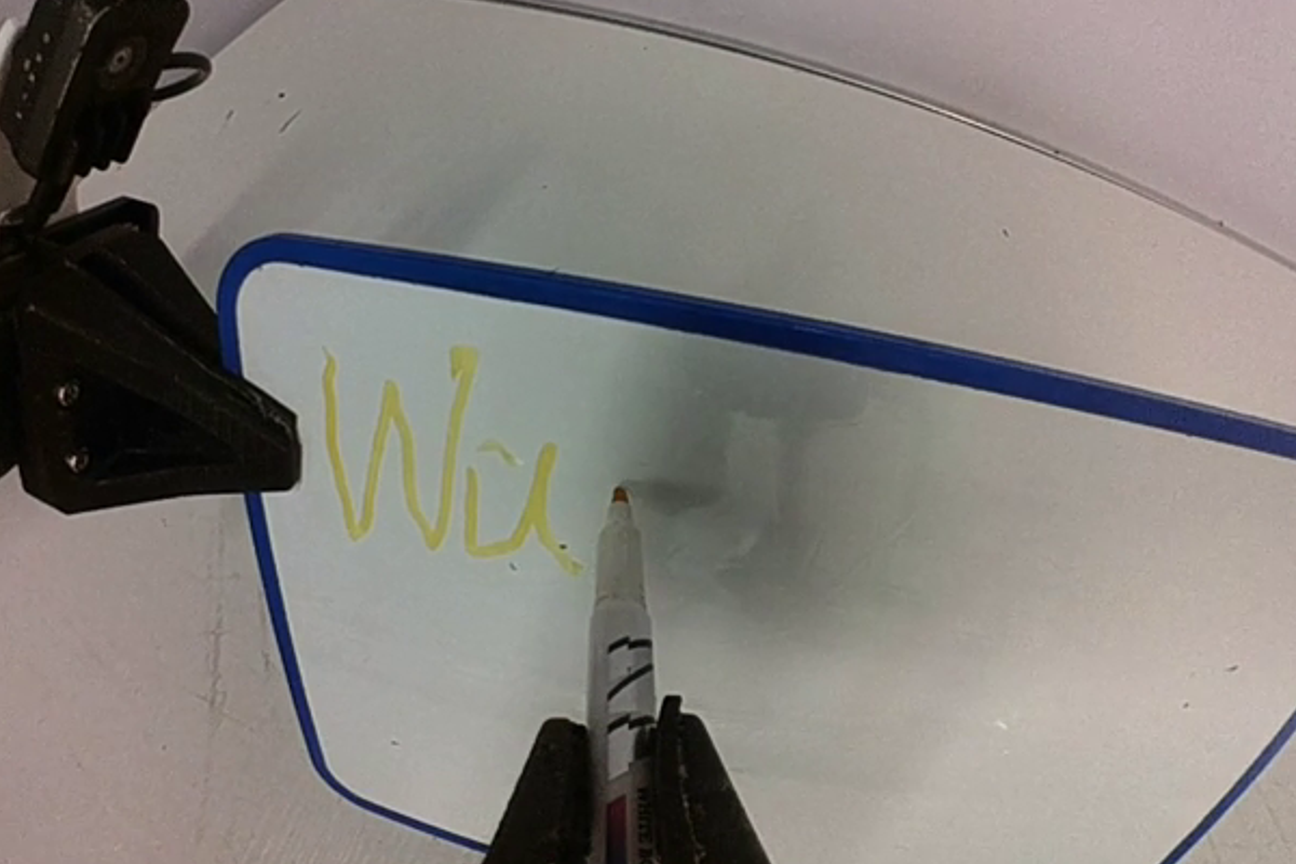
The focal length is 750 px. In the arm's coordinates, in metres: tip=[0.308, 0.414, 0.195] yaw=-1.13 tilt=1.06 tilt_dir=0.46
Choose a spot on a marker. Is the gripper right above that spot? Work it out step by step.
Marker: pixel (636, 703)
Going straight down, the gripper lands at: (640, 794)
Gap right in the image ≈ 0.001 m
Gap up in the image ≈ 0.006 m
Image right, in the arm's axes = (cos(yaw), sin(yaw)) = (cos(-1.13), sin(-1.13)) = (0.427, -0.904)
Image up, in the arm's axes = (-sin(yaw), cos(yaw)) = (0.904, 0.427)
Move = gap right * image right + gap up * image up = 0.001 * (0.427, -0.904) + 0.006 * (0.904, 0.427) = (0.006, 0.002) m
Target = tip + move = (0.308, 0.414) + (0.006, 0.002) = (0.314, 0.416) m
Distance to move = sqrt(0.006^2 + 0.002^2) = 0.006 m
Lined up (within 0.02 m)? 0.006 < 0.02, so yes
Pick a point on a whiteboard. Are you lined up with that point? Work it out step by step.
Whiteboard: pixel (1001, 616)
Going straight down, the gripper lands at: (640, 794)
Gap right in the image ≈ 0.081 m
Gap up in the image ≈ 0.026 m
Image right, in the arm's axes = (cos(yaw), sin(yaw)) = (cos(-1.13), sin(-1.13)) = (0.427, -0.904)
Image up, in the arm's axes = (-sin(yaw), cos(yaw)) = (0.904, 0.427)
Move = gap right * image right + gap up * image up = 0.081 * (0.427, -0.904) + 0.026 * (0.904, 0.427) = (0.058, -0.062) m
Target = tip + move = (0.308, 0.414) + (0.058, -0.062) = (0.366, 0.352) m
Distance to move = sqrt(0.058^2 + (-0.062)^2) = 0.085 m
Lined up (within 0.02 m)? 0.085 >= 0.02, so no
